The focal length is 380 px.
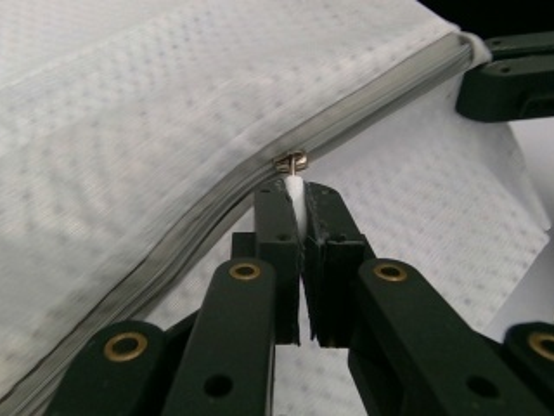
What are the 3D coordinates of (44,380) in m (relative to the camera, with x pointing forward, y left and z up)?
(0.091, 0.059, -0.044)

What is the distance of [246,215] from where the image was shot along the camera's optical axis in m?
0.12

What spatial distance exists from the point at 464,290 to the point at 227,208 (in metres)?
0.12

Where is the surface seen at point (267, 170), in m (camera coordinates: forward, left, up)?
(0.106, 0.003, 0.010)

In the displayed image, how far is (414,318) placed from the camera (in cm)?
5.9

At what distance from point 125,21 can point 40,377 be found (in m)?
0.16

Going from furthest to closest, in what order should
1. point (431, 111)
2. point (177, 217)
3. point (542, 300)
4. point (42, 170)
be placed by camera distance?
point (542, 300), point (431, 111), point (42, 170), point (177, 217)

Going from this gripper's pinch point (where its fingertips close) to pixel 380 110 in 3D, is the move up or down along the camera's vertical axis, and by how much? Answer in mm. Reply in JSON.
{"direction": "up", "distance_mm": 36}

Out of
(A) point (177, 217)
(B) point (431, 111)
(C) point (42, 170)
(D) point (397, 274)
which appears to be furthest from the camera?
(B) point (431, 111)

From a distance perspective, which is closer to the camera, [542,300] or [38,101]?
[38,101]

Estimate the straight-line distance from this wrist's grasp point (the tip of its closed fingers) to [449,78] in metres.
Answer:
0.08

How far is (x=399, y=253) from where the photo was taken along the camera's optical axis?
160mm

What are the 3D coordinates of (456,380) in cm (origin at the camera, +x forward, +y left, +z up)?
(4.9, -2.3, -2.2)

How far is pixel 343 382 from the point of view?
0.441 ft

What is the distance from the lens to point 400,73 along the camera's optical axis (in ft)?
0.38

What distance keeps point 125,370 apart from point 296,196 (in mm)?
59

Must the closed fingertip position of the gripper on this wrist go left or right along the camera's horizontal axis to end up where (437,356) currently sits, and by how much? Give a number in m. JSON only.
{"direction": "right", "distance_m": 0.019}

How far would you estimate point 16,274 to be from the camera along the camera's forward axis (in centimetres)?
10.6

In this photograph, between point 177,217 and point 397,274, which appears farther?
point 177,217

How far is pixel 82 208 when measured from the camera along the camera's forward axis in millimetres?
117

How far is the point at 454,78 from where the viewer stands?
0.14 metres

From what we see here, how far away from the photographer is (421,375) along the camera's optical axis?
0.163ft

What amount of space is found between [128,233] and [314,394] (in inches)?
3.24

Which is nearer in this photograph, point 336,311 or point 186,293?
point 336,311

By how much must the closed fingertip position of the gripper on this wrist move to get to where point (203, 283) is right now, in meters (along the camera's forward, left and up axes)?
(0.002, 0.026, -0.016)

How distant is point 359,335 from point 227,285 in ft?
0.09
